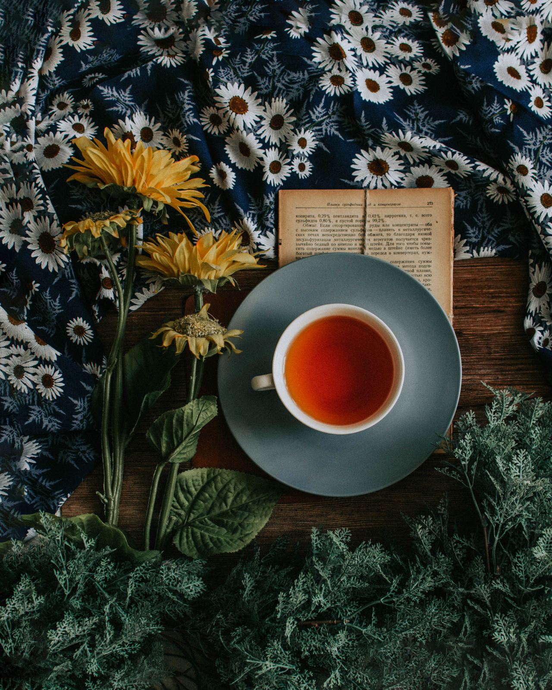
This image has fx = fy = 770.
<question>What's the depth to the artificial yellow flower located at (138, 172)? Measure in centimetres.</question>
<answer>54.4 centimetres.</answer>
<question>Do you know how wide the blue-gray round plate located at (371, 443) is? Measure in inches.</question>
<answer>7.0 inches.</answer>
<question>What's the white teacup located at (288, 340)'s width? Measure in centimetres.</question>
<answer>9.2 centimetres.</answer>
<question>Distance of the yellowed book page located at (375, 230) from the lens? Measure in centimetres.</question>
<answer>60.5 centimetres.</answer>
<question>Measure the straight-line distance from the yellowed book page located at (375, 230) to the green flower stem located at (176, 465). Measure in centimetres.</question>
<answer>23.8 centimetres.</answer>
